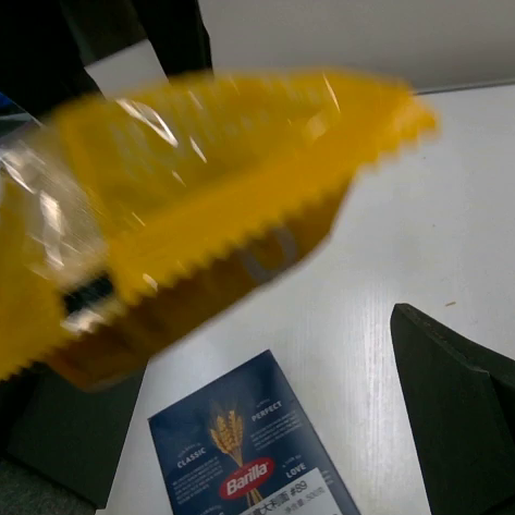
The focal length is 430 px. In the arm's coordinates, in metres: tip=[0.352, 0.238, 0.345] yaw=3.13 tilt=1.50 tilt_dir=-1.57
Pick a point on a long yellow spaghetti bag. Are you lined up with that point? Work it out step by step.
Long yellow spaghetti bag: pixel (158, 201)
Going straight down, the gripper lands at: (330, 460)
Error right in the image ≈ 0.000 m
Error up in the image ≈ -0.027 m, after correcting for the viewing angle (in raw pixels, the point is above the landing spot)
Image right, in the arm's axes = (cos(yaw), sin(yaw)) = (cos(3.13), sin(3.13)) = (-1.000, 0.012)
Image up, in the arm's axes = (-sin(yaw), cos(yaw)) = (-0.012, -1.000)
Move = error right · image right + error up · image up = 0.000 · (-1.000, 0.012) + (-0.027) · (-0.012, -1.000) = (0.000, 0.027) m
New position = tip + move = (0.352, 0.238) + (0.000, 0.027) = (0.352, 0.265) m
Distance to move = √(0.000² + 0.027²) = 0.027 m
Lined up (within 0.02 m)? 0.027 ≥ 0.02, so no
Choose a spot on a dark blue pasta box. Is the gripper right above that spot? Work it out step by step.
Dark blue pasta box: pixel (242, 454)
Going straight down, the gripper lands at: (330, 460)
Error right in the image ≈ -0.078 m
Error up in the image ≈ 0.006 m
Image right, in the arm's axes = (cos(yaw), sin(yaw)) = (cos(3.13), sin(3.13)) = (-1.000, 0.012)
Image up, in the arm's axes = (-sin(yaw), cos(yaw)) = (-0.012, -1.000)
Move = error right · image right + error up · image up = -0.078 · (-1.000, 0.012) + 0.006 · (-0.012, -1.000) = (0.078, -0.007) m
New position = tip + move = (0.352, 0.238) + (0.078, -0.007) = (0.430, 0.231) m
Distance to move = √(0.078² + (-0.007)²) = 0.078 m
Lined up (within 0.02 m)? 0.078 ≥ 0.02, so no
